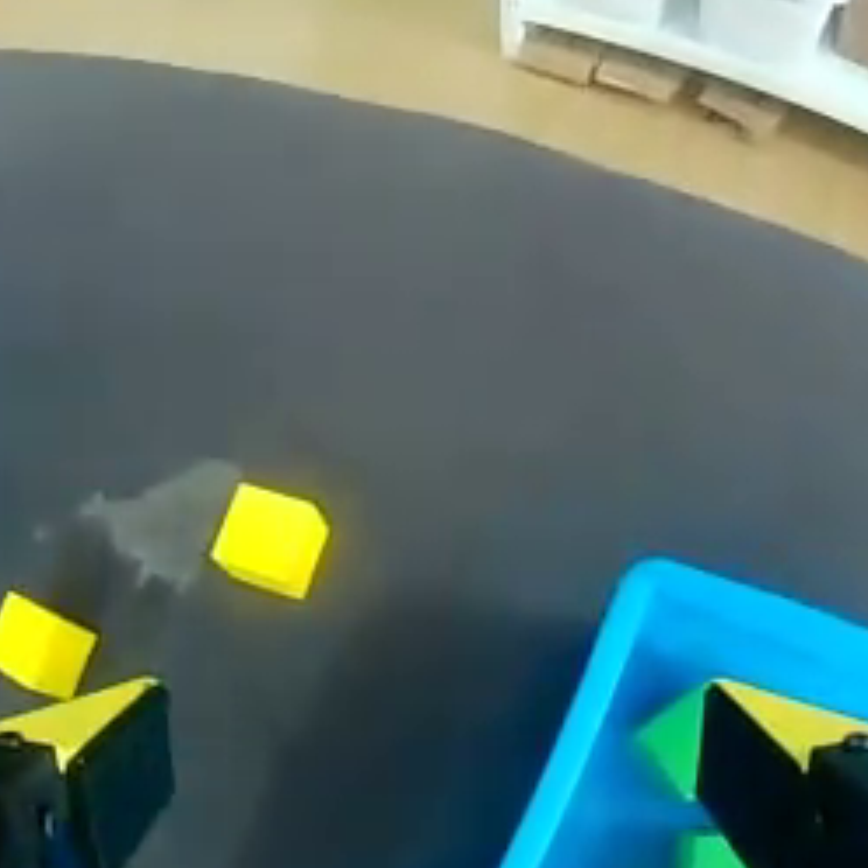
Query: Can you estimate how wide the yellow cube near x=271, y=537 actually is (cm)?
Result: 4
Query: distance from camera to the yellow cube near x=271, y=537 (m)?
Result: 0.25
